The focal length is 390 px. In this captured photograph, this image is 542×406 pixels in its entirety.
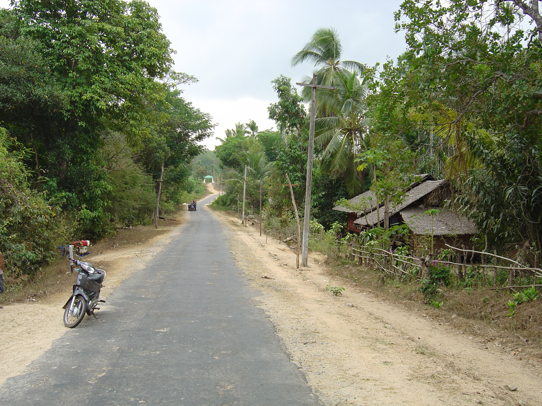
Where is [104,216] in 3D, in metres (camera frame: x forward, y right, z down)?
(18.28, -7.79, 0.63)

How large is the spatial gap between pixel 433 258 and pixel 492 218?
5.12 ft

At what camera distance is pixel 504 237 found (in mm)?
8305

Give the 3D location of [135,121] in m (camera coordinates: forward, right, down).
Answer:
(15.59, -5.43, -3.25)

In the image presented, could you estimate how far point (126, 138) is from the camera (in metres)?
17.4

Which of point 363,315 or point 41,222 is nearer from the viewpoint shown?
point 363,315

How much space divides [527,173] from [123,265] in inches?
487

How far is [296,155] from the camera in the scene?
94.7 ft

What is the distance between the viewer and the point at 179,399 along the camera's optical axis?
401 centimetres

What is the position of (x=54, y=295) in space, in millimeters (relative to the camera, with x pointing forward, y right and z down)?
(9078, -5054, 2165)

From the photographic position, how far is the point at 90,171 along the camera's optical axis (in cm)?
1567

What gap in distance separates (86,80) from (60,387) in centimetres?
1200

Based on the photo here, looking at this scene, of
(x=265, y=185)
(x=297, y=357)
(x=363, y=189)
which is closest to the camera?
(x=297, y=357)

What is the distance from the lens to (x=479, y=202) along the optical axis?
28.0ft

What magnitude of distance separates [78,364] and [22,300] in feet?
15.3

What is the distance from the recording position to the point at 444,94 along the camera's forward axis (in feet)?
24.1

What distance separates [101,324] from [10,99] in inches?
363

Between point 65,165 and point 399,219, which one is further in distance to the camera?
point 399,219

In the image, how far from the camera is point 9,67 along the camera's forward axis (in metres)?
11.6

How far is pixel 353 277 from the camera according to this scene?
11852 mm

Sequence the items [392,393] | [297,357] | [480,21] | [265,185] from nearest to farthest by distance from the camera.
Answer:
[392,393] → [297,357] → [480,21] → [265,185]

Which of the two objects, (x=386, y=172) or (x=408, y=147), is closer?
(x=408, y=147)

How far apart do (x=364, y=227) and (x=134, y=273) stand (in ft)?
40.3
